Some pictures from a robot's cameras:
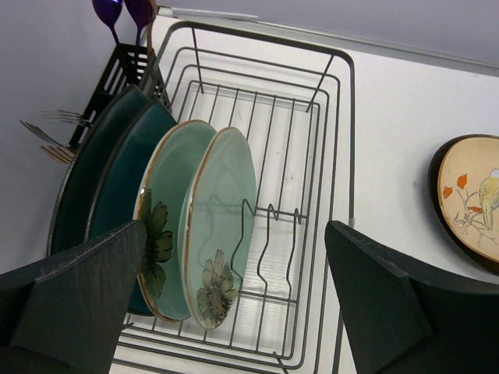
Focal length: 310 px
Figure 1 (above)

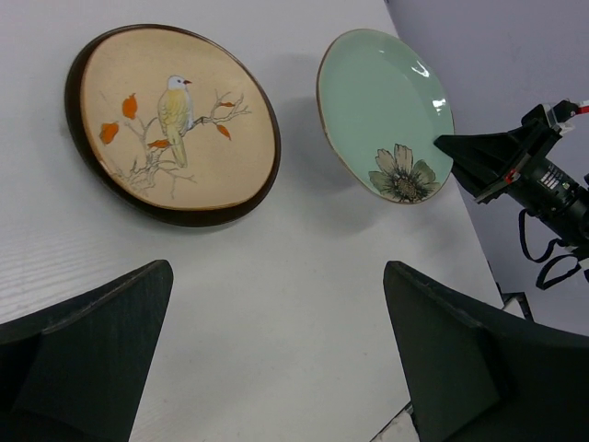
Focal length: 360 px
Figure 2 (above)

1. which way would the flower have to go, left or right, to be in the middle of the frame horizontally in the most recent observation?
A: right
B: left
B
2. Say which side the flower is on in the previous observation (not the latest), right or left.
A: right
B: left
B
